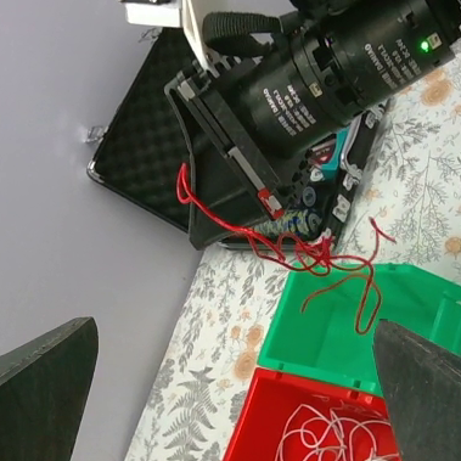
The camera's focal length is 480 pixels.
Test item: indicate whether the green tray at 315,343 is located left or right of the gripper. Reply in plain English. right
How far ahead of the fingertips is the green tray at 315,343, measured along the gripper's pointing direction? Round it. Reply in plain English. Around 8in forward.
